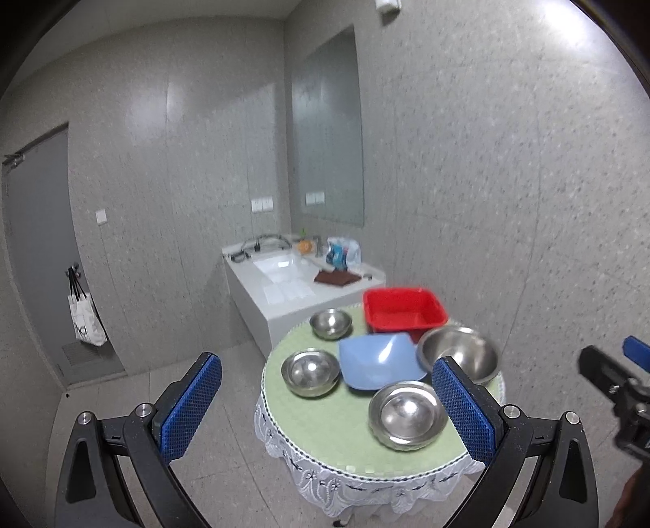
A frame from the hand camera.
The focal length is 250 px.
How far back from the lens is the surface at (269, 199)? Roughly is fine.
191 cm
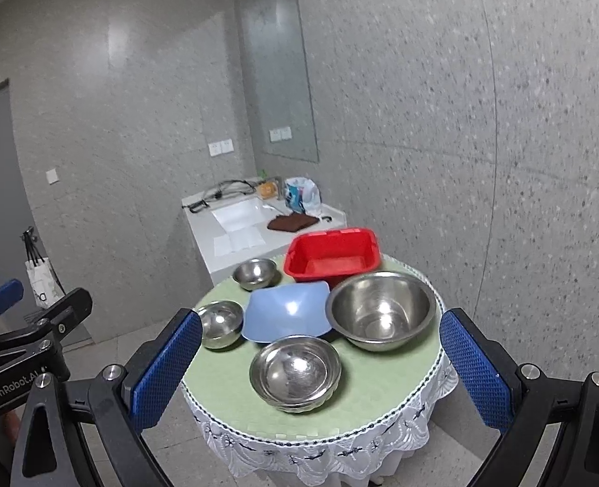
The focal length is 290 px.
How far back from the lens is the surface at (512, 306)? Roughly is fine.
59 cm
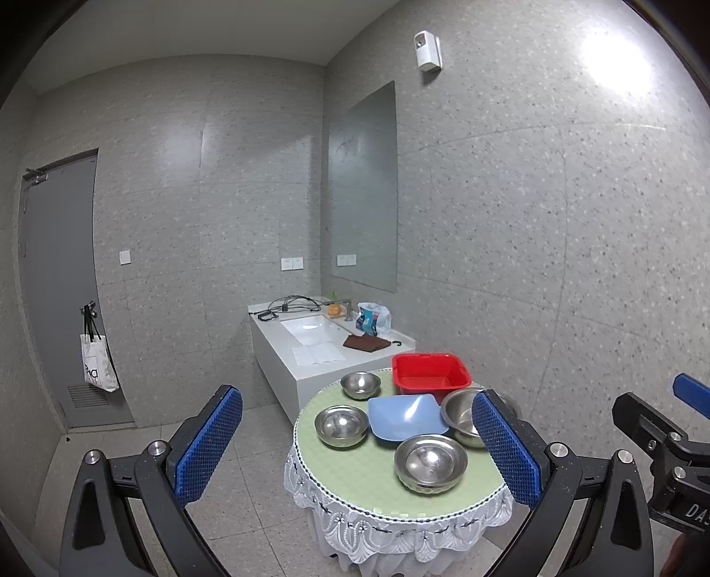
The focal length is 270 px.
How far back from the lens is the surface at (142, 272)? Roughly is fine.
148 cm
